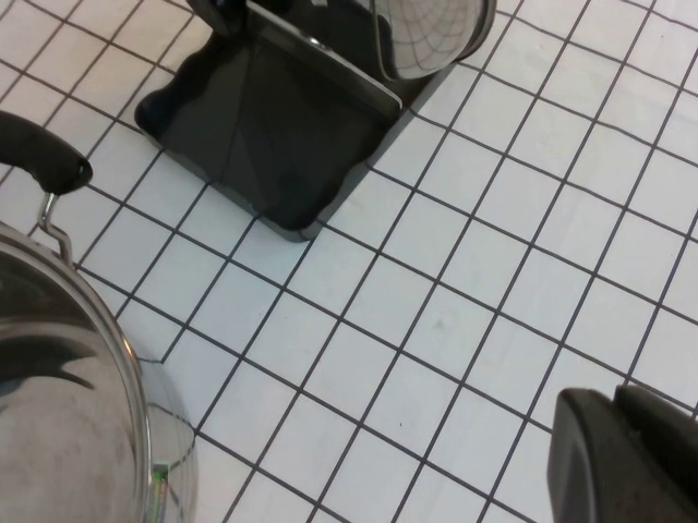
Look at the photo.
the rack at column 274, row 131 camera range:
17 inches
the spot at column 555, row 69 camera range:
17 inches
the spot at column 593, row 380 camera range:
15 inches
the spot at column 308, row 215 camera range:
16 inches
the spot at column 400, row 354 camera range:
15 inches
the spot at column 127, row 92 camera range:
18 inches
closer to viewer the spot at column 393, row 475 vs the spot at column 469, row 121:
the spot at column 393, row 475
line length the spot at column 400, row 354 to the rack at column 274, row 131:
7 inches
